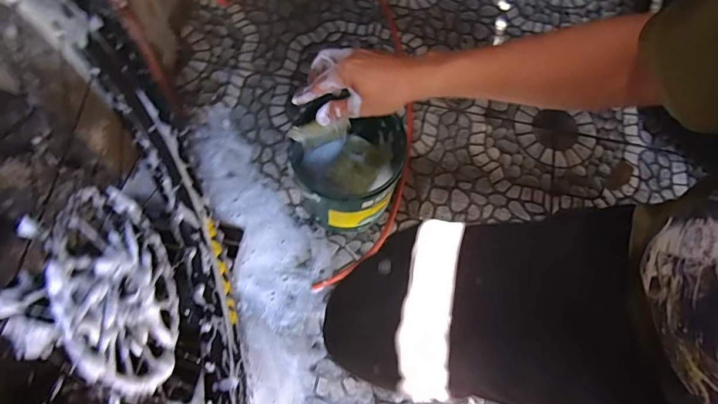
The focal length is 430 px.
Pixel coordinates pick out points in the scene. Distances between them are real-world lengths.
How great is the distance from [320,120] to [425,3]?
571 mm

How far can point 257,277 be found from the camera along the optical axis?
735 mm

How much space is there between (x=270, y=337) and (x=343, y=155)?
0.32 meters

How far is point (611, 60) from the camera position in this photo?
1.288ft

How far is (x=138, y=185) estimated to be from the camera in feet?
2.56

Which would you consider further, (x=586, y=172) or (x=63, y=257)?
(x=586, y=172)

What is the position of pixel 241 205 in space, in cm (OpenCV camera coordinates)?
(-21.3, 0.7, 77.8)

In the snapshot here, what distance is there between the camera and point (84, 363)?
28.4 cm

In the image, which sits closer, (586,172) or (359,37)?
(586,172)

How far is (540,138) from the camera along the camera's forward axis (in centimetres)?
85.1

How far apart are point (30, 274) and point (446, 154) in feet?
2.19

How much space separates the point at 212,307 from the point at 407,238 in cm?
33.1

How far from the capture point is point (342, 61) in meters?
0.50

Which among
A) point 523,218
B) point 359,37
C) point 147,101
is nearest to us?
point 147,101

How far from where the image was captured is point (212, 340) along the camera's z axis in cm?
62.3

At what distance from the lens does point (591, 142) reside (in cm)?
85.2

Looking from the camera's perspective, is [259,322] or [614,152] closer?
[259,322]

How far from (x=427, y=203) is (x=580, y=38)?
0.43 metres

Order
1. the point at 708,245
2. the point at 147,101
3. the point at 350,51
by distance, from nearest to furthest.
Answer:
the point at 708,245 → the point at 350,51 → the point at 147,101

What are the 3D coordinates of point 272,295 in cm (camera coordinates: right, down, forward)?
(-14.5, 15.7, 72.8)

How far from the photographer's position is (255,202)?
783 mm

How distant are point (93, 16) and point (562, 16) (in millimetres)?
908

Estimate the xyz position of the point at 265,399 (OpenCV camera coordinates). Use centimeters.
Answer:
(-14.5, 30.6, 66.9)
